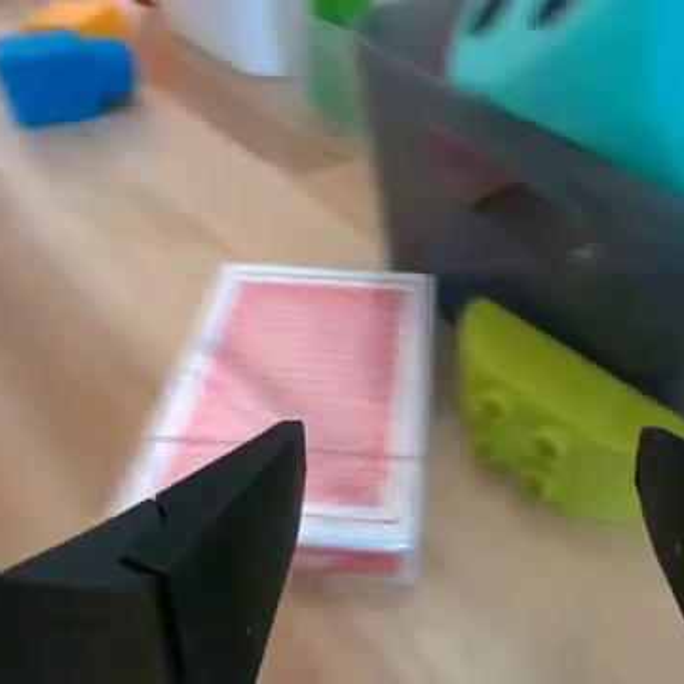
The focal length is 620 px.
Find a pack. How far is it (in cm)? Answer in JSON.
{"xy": [304, 401], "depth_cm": 15.7}
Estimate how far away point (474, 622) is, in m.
0.14
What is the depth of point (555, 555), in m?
0.15
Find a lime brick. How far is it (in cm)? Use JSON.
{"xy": [557, 422], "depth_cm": 14.3}
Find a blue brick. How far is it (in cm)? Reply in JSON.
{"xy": [63, 75], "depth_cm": 28.3}
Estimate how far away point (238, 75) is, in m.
0.34
